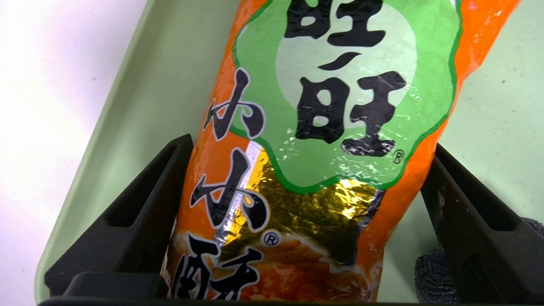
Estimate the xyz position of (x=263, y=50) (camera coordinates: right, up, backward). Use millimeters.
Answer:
(-3, 32, -84)

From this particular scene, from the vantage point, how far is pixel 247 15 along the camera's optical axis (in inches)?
3.57

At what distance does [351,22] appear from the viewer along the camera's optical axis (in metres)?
0.079

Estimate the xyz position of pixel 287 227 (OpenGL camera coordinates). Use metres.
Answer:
(0.004, -0.020, -0.075)

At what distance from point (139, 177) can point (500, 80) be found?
0.152m

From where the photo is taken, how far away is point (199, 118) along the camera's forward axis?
5.08 inches

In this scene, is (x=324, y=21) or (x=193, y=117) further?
(x=193, y=117)

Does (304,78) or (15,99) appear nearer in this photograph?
(304,78)

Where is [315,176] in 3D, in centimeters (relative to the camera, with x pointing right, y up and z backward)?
(1.1, -0.6, -7.4)

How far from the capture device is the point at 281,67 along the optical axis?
8.1cm

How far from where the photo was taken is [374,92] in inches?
2.98

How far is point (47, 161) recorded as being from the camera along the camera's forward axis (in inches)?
5.39

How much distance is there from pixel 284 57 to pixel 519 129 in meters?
0.115

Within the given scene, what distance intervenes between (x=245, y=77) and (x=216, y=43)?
0.175 feet

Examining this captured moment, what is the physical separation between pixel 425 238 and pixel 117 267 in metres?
0.124

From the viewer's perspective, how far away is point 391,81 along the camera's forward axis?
3.00 inches

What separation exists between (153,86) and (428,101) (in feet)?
0.375

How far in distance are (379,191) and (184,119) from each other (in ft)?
0.304

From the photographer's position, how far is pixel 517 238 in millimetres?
68

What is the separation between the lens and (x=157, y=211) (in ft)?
0.269

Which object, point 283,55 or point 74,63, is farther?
point 74,63
